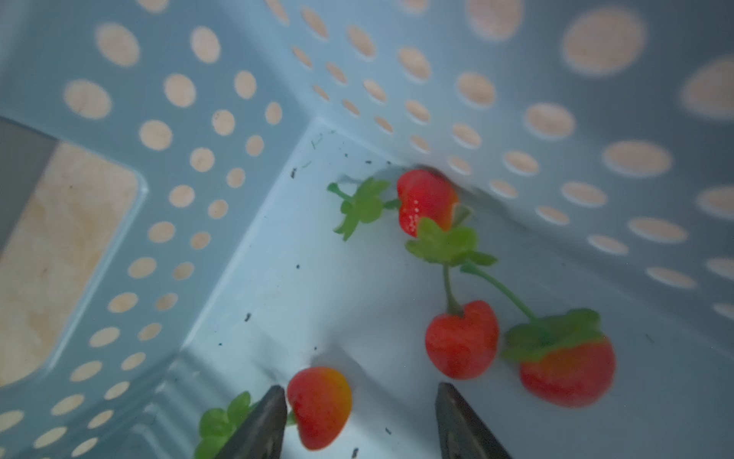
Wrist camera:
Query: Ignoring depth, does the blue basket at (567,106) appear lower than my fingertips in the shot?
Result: No
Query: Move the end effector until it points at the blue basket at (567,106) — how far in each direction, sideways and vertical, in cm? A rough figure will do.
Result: Right by 4 centimetres and up by 9 centimetres
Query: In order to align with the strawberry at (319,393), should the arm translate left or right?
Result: Left
